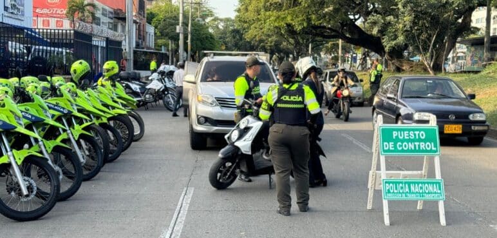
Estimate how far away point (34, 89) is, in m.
8.680
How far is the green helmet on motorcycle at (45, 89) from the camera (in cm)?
894.5
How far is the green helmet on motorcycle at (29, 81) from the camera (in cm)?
910.9
